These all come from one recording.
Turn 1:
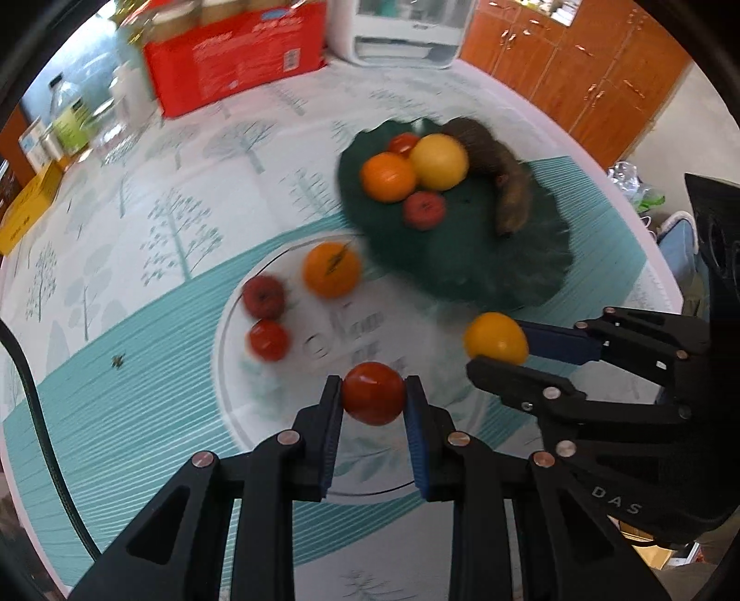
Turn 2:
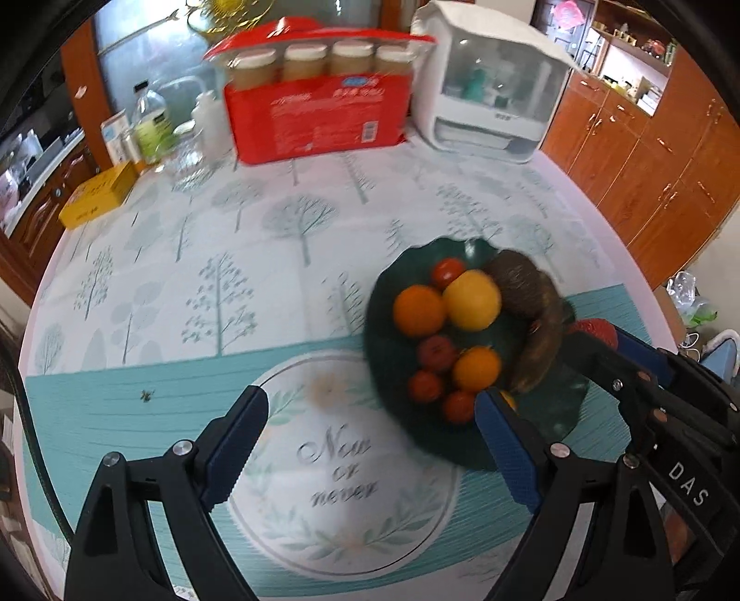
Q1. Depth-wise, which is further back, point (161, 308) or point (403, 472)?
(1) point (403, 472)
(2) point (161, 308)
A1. (2)

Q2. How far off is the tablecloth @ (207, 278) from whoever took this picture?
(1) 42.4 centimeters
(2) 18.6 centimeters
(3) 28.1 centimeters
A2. (3)

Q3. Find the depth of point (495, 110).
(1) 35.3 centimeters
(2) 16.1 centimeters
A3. (1)

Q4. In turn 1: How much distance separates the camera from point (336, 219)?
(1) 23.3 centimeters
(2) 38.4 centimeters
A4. (1)

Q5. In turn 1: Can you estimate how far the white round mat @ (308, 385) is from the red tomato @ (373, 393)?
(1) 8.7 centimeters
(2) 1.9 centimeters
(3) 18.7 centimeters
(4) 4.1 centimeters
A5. (1)

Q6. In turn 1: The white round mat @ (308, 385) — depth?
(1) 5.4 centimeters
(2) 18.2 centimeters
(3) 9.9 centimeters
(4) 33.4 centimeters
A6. (2)

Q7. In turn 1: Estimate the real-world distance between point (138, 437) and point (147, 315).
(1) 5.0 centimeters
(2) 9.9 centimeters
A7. (2)

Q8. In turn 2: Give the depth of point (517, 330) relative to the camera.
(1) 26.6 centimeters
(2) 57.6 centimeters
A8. (1)

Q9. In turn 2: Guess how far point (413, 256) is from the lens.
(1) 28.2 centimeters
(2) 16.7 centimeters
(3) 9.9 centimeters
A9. (1)

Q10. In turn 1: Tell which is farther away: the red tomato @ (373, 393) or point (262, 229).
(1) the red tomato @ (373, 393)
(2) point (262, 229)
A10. (2)

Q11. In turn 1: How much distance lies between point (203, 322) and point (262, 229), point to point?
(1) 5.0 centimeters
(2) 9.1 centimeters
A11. (2)

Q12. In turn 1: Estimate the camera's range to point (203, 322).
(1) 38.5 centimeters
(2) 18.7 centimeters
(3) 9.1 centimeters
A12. (2)

